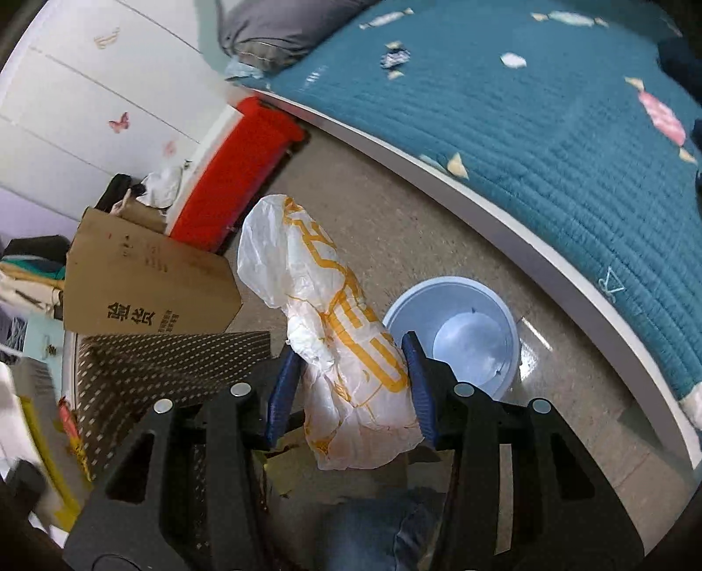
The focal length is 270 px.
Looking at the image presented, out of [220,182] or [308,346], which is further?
[220,182]

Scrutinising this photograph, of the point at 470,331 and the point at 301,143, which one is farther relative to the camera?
the point at 301,143

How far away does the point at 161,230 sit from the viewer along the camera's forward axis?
1.063m

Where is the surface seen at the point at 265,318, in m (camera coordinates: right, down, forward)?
(-0.354, 0.195, 1.058)

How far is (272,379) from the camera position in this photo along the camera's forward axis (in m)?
0.082

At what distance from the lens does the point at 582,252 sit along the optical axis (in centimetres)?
19.1

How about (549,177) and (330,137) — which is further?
(330,137)

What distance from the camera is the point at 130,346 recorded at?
264mm

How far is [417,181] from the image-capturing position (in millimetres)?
461

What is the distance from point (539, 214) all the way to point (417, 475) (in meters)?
0.636

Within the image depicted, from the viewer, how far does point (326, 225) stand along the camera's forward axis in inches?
39.31

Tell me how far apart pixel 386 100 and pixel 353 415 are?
18.21 inches

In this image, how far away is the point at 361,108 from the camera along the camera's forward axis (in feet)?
1.400

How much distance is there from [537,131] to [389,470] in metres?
0.819

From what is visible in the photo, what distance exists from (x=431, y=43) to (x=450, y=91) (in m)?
0.190

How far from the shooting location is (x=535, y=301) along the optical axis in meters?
0.543

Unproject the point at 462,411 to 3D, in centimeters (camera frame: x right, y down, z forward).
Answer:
(3.2, 4.0, 6.6)

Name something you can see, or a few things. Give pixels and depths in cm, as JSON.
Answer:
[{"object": "cardboard box", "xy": [145, 281], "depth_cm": 81.9}, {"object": "crumpled white plastic bag", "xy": [333, 316], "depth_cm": 10.3}, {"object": "red bench", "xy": [237, 175], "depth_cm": 112.3}, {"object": "pale blue bin", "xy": [456, 325], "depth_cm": 60.3}, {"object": "teal quilt", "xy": [548, 131], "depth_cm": 22.3}, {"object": "speckled floor", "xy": [395, 211], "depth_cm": 84.2}]
